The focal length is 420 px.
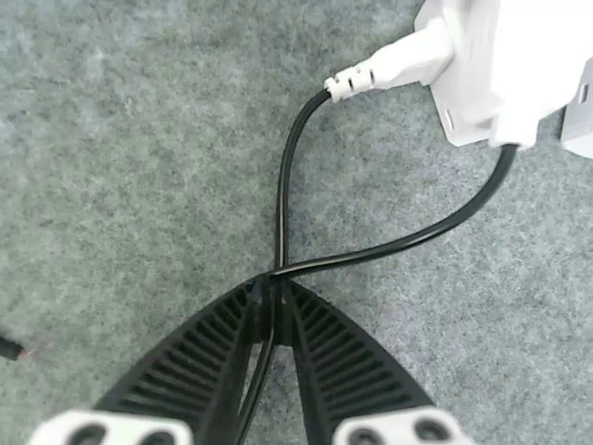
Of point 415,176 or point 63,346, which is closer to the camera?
point 63,346

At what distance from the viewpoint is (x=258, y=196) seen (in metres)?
0.14

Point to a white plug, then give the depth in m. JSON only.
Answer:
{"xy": [394, 65], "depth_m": 0.127}

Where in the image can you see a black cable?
[284, 185]

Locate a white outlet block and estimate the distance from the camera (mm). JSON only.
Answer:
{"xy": [519, 65], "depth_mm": 101}

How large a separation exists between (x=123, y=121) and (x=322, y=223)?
0.233 feet

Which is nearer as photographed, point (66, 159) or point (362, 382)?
point (362, 382)

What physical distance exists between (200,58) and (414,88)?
0.07 meters

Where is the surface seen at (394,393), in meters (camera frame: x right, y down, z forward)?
(0.018, 0.035, 0.085)

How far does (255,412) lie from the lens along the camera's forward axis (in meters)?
0.13

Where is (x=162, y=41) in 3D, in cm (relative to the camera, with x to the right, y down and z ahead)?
(-4.6, -5.9, 13.5)

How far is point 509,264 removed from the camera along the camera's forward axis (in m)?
0.15

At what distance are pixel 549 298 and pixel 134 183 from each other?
15.0 centimetres

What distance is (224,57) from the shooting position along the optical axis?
0.454ft

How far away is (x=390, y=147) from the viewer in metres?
0.15

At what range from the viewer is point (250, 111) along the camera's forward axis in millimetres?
139

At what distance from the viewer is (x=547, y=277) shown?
0.506 ft

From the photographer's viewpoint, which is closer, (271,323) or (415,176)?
(271,323)

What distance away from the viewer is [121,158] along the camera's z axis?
13.1cm

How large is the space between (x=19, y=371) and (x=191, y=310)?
0.05 metres
